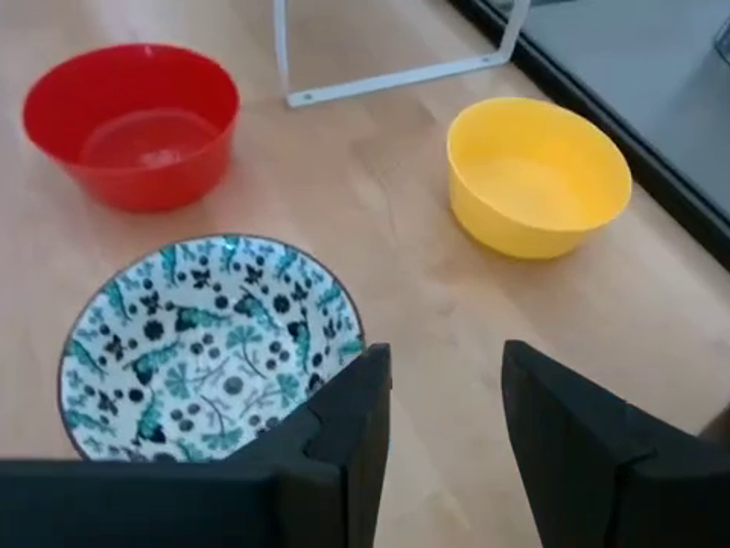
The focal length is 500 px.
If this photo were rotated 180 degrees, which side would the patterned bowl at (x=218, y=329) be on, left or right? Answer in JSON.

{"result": "right"}

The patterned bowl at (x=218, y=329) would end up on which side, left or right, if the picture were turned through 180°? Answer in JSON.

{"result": "right"}

